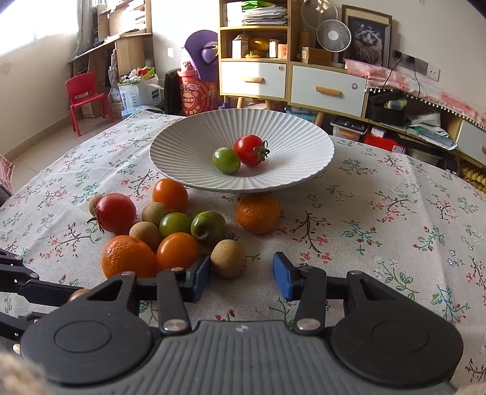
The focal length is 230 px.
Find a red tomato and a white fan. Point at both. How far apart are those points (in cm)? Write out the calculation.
Red tomato: at (252, 151), depth ≈ 24.4 cm
White fan: at (333, 33), depth ≈ 80.0 cm
Offset in the image plane ≈ 90.6 cm
Depth offset = 80.0 - 24.4 = 55.6 cm
Distance = √(offset in the image plane² + depth offset²) = √(90.6² + 55.6²) = 106.3 cm
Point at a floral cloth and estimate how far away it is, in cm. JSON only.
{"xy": [392, 217], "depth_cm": 19.5}
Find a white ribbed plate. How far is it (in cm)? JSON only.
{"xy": [301, 148], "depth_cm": 25.8}
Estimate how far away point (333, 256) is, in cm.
16.7
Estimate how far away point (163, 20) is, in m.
1.206
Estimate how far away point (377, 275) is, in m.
0.147
